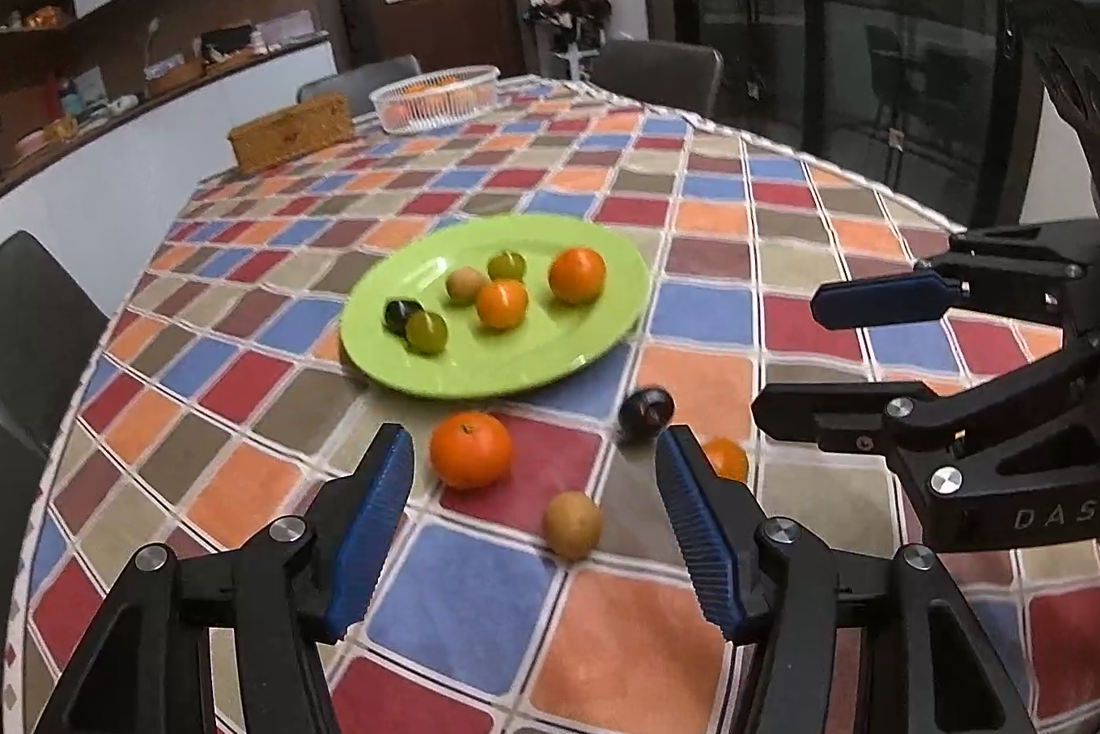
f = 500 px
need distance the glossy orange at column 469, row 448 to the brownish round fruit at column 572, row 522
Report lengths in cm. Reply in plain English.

The glossy orange and the brownish round fruit are 6.0 centimetres apart.

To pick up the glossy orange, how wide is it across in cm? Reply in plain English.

The estimated width of the glossy orange is 4.0 centimetres.

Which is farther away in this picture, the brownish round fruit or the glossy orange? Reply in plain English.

Of the brownish round fruit and the glossy orange, the one sitting further away is the glossy orange.

